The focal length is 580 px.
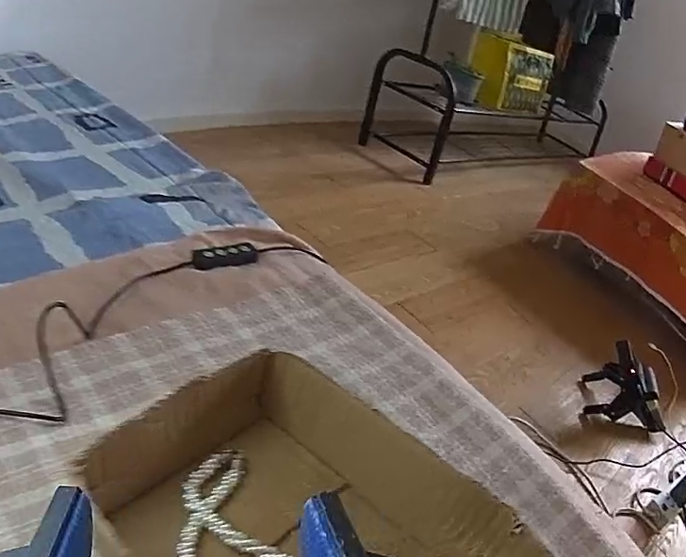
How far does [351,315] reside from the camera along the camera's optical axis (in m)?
0.541

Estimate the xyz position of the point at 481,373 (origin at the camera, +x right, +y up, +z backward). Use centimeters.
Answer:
(27.5, -17.5, -111.0)

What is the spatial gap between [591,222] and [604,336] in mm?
356

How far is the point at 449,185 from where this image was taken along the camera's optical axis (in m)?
1.933

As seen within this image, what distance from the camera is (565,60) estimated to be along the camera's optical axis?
2.250 meters

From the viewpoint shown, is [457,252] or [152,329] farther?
[457,252]

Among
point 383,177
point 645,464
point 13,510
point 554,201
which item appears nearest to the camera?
point 13,510

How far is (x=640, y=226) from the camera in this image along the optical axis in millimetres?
1480

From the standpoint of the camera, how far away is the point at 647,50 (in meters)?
2.563

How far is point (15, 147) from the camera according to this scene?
2.446 ft

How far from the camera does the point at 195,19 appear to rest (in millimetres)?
1598

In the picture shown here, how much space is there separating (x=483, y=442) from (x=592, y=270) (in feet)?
4.736

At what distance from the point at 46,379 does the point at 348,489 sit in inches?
9.16

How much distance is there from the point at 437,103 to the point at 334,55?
0.467m

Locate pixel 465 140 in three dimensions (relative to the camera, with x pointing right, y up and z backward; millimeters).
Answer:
(541, 587, -2406)

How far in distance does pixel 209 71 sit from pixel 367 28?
2.249 feet

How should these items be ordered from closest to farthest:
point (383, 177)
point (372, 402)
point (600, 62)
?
1. point (372, 402)
2. point (383, 177)
3. point (600, 62)

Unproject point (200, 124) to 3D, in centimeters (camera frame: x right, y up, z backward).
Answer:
(-44.5, 51.2, -182.1)

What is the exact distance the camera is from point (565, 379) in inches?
46.33

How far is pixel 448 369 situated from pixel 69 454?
13.55 inches

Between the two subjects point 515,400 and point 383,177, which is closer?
point 515,400

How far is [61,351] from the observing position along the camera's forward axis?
40.7cm

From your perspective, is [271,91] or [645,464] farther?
[271,91]
